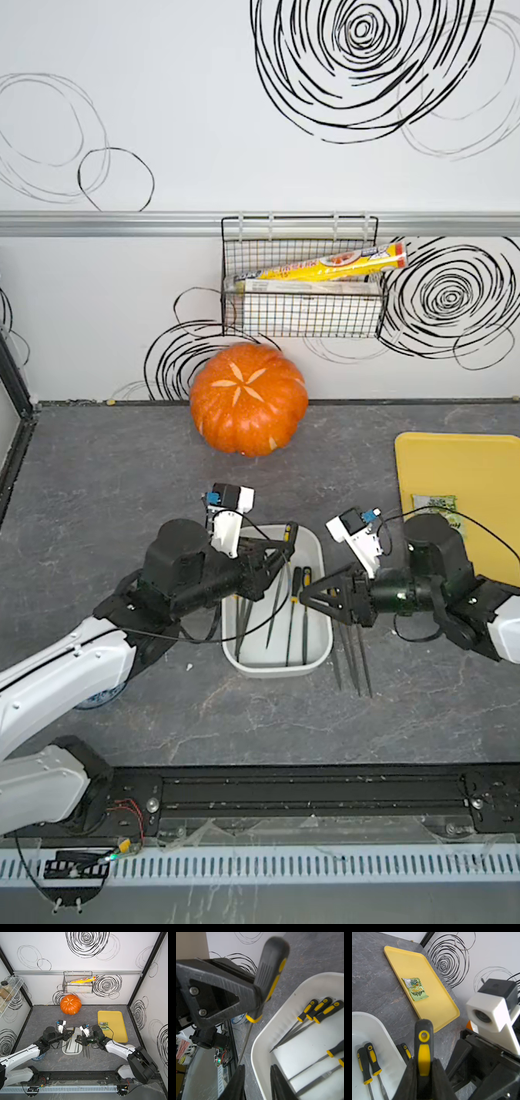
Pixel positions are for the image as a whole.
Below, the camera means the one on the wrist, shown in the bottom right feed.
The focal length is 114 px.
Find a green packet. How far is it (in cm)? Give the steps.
Location: (417, 989)
Edge pixels: (410, 978), (421, 999)
Size in pixels = sqrt((421 - 410)**2 + (999 - 978)**2) = 24 px
Physical size ~ 9.2 cm
Distance = focal length * physical size / size in pixels = 114 * 9.2 / 24 = 43.7 cm
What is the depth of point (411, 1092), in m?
0.061
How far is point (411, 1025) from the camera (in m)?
0.358
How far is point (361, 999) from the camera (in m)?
0.300
